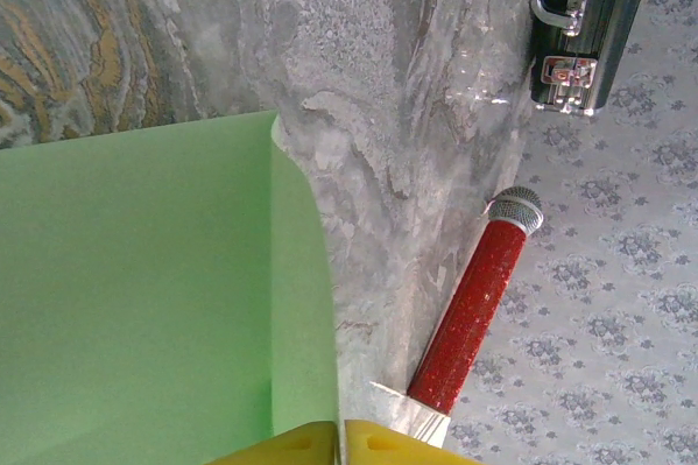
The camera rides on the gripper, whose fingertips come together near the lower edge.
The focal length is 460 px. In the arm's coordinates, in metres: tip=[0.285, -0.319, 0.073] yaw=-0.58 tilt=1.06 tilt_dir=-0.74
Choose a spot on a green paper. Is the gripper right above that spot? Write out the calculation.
Green paper: at (121, 304)
Where the gripper would land: (144, 349)
Gap right in the image ≈ -0.002 m
Gap up in the image ≈ 0.016 m
Image right, in the arm's axes = (cos(yaw), sin(yaw)) = (cos(-0.58), sin(-0.58)) = (0.836, -0.548)
Image up, in the arm's axes = (-sin(yaw), cos(yaw)) = (0.548, 0.836)
Move = gap right × image right + gap up × image up = -0.002 × (0.836, -0.548) + 0.016 × (0.548, 0.836) = (0.007, 0.014) m
Target = tip + move = (0.285, -0.319) + (0.007, 0.014) = (0.292, -0.305) m
Distance to move = √(0.007² + 0.014²) = 0.016 m
Lined up (within 0.02 m)? 0.016 < 0.02, so yes
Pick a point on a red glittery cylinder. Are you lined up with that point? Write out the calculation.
Red glittery cylinder: at (437, 382)
Where the gripper would land: (144, 349)
Gap right in the image ≈ 0.232 m
Gap up in the image ≈ -0.215 m
Image right, in the arm's axes = (cos(yaw), sin(yaw)) = (cos(-0.58), sin(-0.58)) = (0.836, -0.548)
Image up, in the arm's axes = (-sin(yaw), cos(yaw)) = (0.548, 0.836)
Move = gap right × image right + gap up × image up = 0.232 × (0.836, -0.548) + (-0.215) × (0.548, 0.836) = (0.076, -0.307) m
Target = tip + move = (0.285, -0.319) + (0.076, -0.307) = (0.361, -0.626) m
Distance to move = √(0.076² + (-0.307)²) = 0.316 m
Lined up (within 0.02 m)? 0.316 ≥ 0.02, so no
